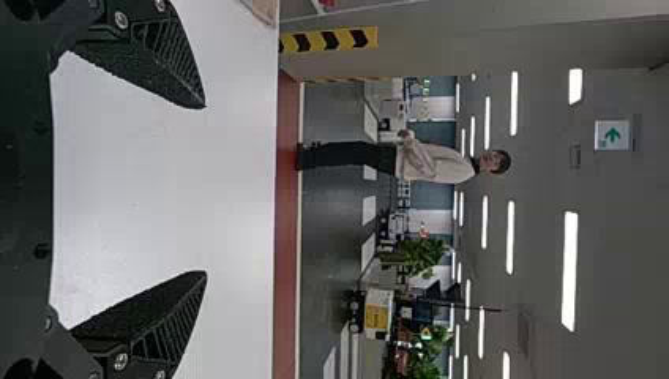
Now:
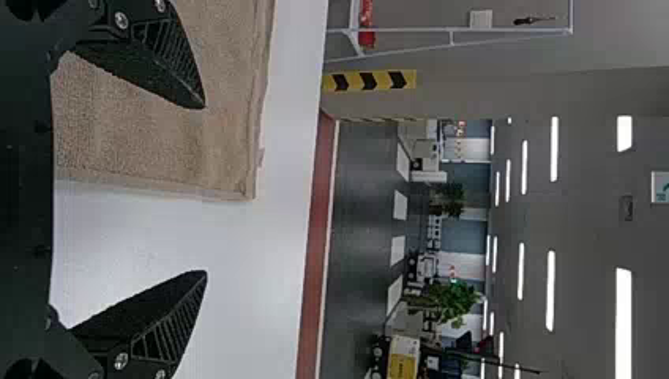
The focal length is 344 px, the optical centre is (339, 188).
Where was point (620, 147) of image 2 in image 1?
[571, 99]
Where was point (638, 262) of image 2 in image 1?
[583, 206]
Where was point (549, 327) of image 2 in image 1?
[509, 271]
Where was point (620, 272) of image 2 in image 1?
[569, 215]
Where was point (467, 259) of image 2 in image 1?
[436, 215]
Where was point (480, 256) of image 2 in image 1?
[448, 211]
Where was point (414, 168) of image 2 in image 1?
[382, 128]
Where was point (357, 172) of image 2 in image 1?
[325, 135]
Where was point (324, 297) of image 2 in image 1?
[299, 257]
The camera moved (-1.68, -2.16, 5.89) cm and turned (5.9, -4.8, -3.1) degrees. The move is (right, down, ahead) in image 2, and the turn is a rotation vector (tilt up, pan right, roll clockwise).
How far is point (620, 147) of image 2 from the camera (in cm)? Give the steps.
Match in image 1: (571, 99)
Lens distortion: small
Corrected for the turn = (571, 99) rotated by (-5.9, 4.8, 3.1) degrees = (614, 145)
Parallax in x = 614 - 620 = -6 px, too small to triangulate
Estimated depth ≈ 347.9 cm
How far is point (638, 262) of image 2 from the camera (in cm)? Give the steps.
Match in image 1: (583, 206)
Lens distortion: small
Corrected for the turn = (583, 206) rotated by (-5.9, 4.8, 3.1) degrees = (630, 259)
Parallax in x = 630 - 638 = -8 px, too small to triangulate
Estimated depth ≈ 311.7 cm
